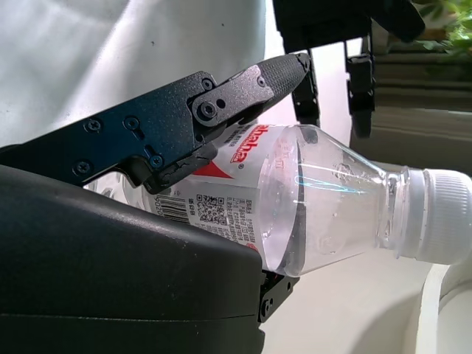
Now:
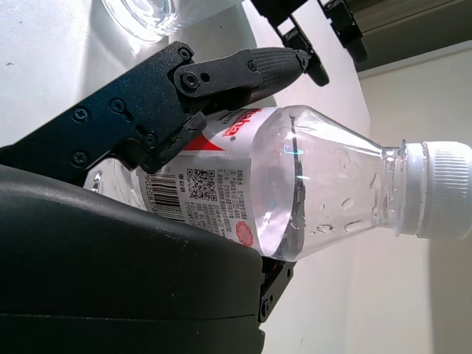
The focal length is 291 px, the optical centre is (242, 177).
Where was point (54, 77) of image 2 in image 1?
out of view
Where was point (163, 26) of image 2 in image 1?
out of view
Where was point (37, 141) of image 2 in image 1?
on the gripper
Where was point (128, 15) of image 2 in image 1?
out of view
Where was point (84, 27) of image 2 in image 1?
out of view
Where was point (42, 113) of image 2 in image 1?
out of view
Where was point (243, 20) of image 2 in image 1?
[254, 28]
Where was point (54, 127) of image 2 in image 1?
on the gripper
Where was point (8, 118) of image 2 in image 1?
out of view
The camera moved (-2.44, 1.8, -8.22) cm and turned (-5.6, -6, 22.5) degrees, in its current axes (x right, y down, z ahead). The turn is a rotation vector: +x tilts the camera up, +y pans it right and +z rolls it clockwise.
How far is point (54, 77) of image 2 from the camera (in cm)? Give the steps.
In image 1: out of view, so can't triangulate
Depth: about 16.8 cm
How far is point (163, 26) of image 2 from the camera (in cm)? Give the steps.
In image 1: out of view, so can't triangulate
Depth: about 21.7 cm
